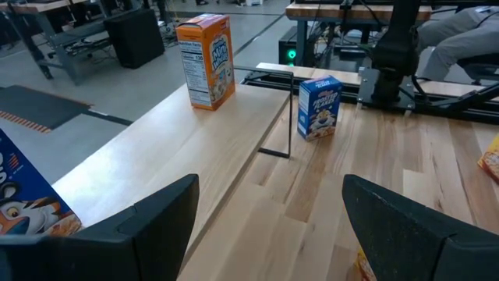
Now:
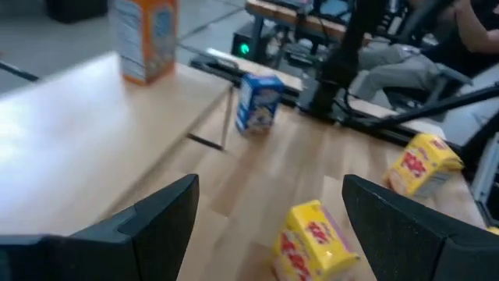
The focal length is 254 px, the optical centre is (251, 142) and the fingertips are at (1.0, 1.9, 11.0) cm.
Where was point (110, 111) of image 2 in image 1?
[188, 138]
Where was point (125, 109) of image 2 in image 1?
[200, 135]
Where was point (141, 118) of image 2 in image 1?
[215, 140]
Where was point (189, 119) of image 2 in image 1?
[257, 135]
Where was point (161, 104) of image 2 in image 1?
[229, 125]
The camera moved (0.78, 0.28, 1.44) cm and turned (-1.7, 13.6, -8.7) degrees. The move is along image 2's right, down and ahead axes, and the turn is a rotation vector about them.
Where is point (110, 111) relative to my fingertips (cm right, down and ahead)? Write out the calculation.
Match in image 1: (188, 138)
Lens distortion: small, but there's too little parallax to triangulate reliably
Estimated depth ≈ 29.5 cm
Right of the camera ≈ -16.5 cm
Down from the camera ≈ -3.7 cm
Offset = (right, down, depth) − fingertips = (-16.5, -3.7, 29.5) − (1.0, 1.9, 11.0) = (-17.5, -5.6, 18.5) cm
Between the fingers? no
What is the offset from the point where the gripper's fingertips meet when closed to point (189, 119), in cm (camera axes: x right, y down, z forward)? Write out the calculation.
Match in image 1: (257, 135)
Lens distortion: small
With the camera's turn undone = (257, 135) rotated by (1.7, -13.6, 8.7) degrees = (198, 124)
Parallax in x = 198 − 189 = 9 px, too small to triangulate
Estimated depth ≈ 31.4 cm
Right of the camera = (x − centre x) × depth ÷ focal length = (189 − 251) × 31.4 ÷ 254 = -7.7 cm
Down from the camera = (y − centre y) × depth ÷ focal length = (119 − 142) × 31.4 ÷ 254 = -2.8 cm
Offset = (right, down, depth) − fingertips = (-7.7, -2.8, 31.4) − (1.0, 1.9, 11.0) = (-8.7, -4.7, 20.4) cm
Between the fingers? no
